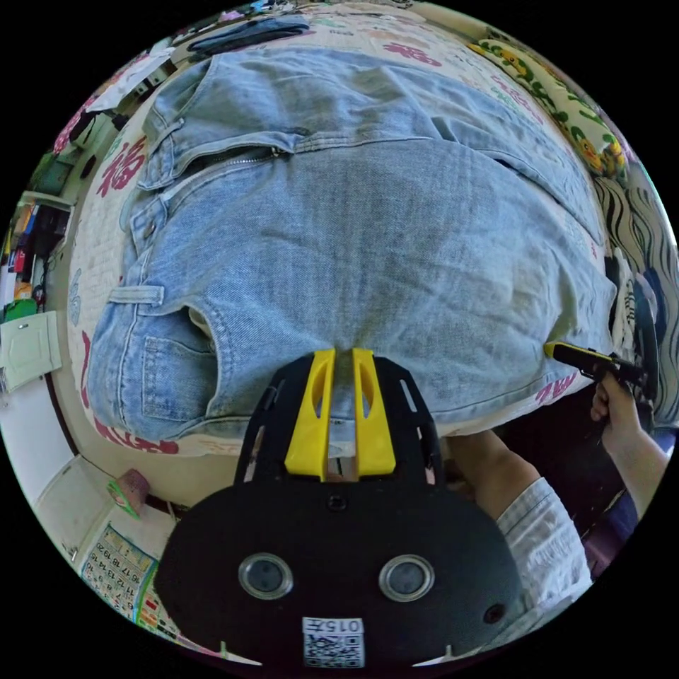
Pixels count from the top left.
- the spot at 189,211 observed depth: 0.112 m
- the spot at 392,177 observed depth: 0.111 m
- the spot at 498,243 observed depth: 0.142 m
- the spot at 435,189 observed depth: 0.114 m
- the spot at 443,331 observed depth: 0.151 m
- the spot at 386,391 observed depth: 0.091 m
